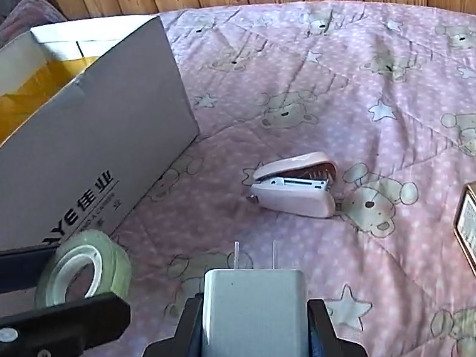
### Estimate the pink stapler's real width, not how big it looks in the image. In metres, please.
0.053 meters

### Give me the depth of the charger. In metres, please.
Somewhere near 0.102 meters.

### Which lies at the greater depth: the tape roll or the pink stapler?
the pink stapler

